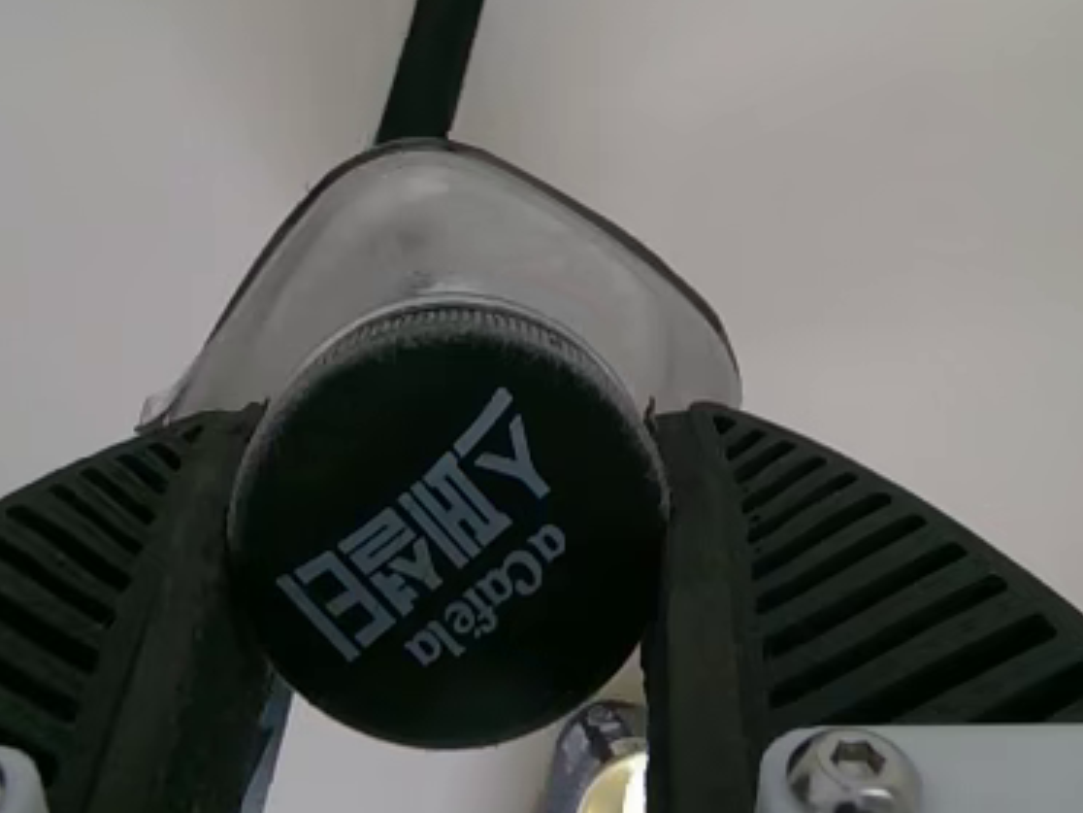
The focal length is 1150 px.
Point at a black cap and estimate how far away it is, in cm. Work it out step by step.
Location: (446, 508)
Edges: (448, 307), (448, 744)
Apparent span = 744 − 307 = 437 px
Actual span ≈ 3.9 cm
Distance from the camera = focal length × actual span ÷ apparent span = 1150 × 3.9 ÷ 437 = 10.3 cm
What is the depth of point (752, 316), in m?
0.338
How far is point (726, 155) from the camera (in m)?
0.334
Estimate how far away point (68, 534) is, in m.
0.096
